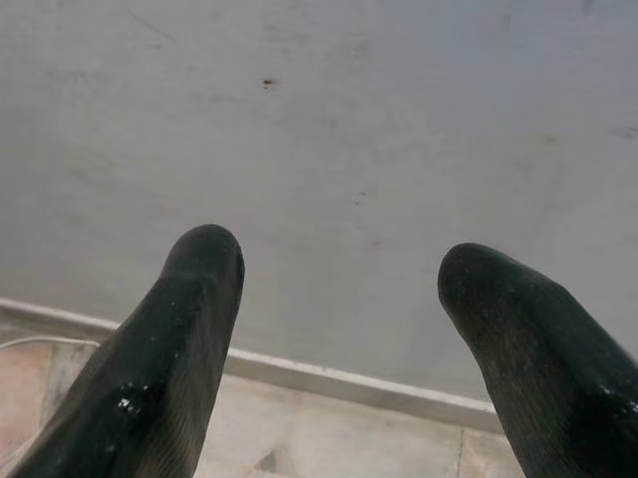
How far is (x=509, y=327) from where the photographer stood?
75 mm

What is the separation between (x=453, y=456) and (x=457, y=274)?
944mm

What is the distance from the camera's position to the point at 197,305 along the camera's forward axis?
6.8 centimetres

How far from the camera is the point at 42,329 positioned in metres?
0.925

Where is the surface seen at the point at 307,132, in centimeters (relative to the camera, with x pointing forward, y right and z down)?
(53.1, -2.0, -14.3)

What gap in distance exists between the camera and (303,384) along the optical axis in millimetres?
915

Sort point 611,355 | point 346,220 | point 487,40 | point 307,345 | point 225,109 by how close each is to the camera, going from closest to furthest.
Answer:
1. point 611,355
2. point 487,40
3. point 225,109
4. point 346,220
5. point 307,345

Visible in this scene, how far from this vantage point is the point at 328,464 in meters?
0.835

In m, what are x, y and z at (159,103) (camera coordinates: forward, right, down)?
(0.534, -0.217, -0.184)

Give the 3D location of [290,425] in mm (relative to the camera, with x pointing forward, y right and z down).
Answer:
(877, -70, 402)

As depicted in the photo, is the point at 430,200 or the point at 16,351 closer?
the point at 430,200

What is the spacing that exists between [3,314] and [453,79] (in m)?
1.044

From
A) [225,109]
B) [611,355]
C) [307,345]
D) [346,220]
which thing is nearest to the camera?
[611,355]

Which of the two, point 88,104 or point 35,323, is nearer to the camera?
point 88,104

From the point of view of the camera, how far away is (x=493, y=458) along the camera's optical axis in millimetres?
892

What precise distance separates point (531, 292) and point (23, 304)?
1.080 m

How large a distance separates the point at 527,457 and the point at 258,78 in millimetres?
502

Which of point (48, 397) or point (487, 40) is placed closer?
point (487, 40)

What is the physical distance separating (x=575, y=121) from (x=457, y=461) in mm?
740

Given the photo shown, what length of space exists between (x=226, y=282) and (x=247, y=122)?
48.7 centimetres

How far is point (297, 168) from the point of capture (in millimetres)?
568

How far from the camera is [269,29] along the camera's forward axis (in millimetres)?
458

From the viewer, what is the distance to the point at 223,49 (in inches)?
18.89
